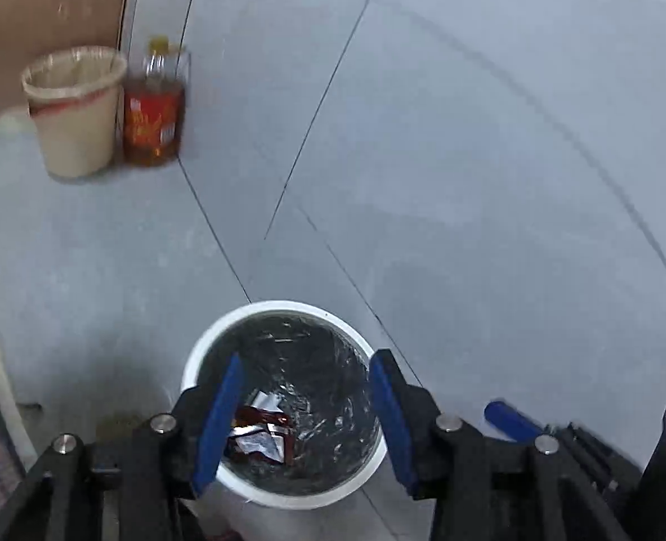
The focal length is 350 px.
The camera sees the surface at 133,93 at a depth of 636 millimetres.
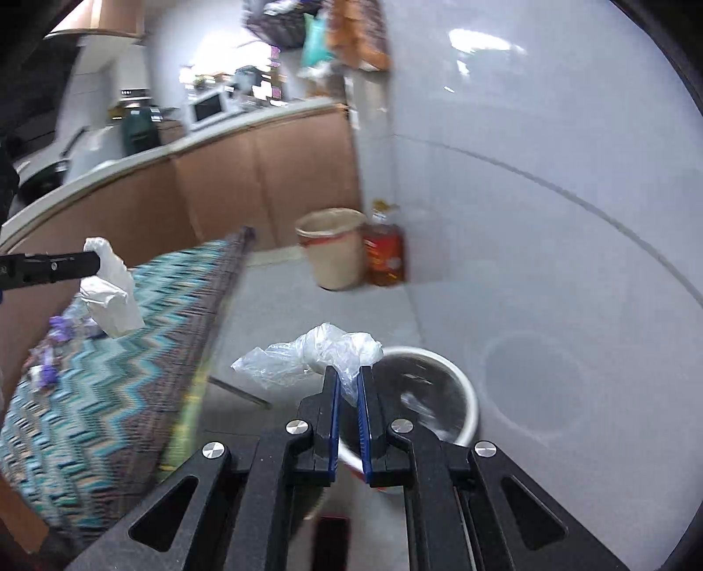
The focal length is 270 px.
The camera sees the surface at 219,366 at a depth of 881 millimetres.
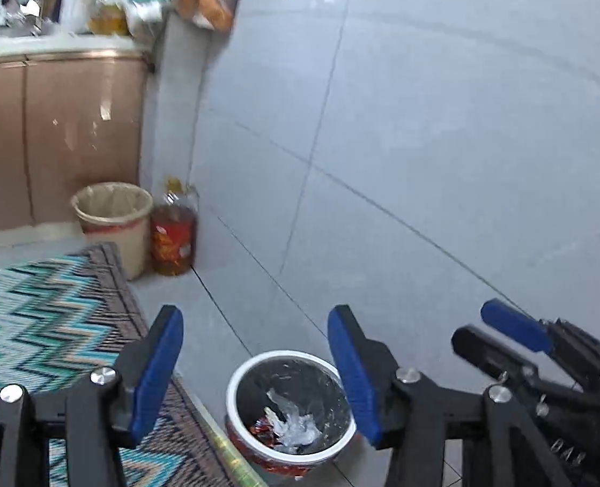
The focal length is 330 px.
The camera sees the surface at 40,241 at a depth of 1023 millimetres.
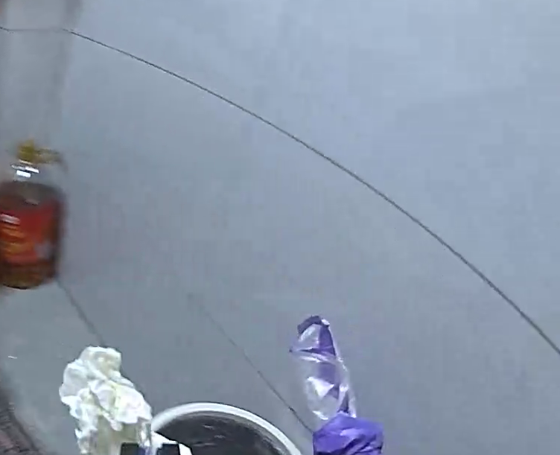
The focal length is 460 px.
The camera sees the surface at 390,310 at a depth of 472 millimetres.
